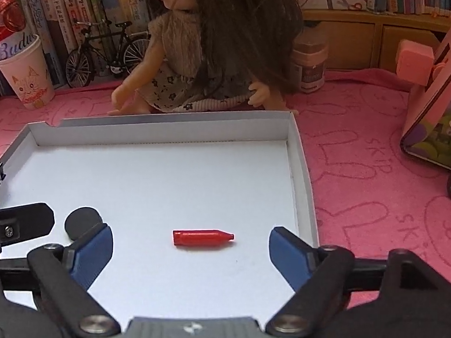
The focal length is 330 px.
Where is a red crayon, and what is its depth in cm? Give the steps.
Position in the image: (181, 236)
Edges: (173, 238), (233, 238)
Apparent span = 233 − 173 = 60 px
True span ≈ 4.5 cm
Distance = focal length × true span ÷ apparent span = 330 × 4.5 ÷ 60 = 24.8 cm
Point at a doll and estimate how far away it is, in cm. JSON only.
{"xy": [225, 27], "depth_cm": 30.5}
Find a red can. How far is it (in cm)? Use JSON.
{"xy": [0, 16], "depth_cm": 35.9}
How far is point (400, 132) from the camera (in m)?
0.31
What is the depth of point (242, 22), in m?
0.29
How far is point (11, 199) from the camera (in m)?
0.30
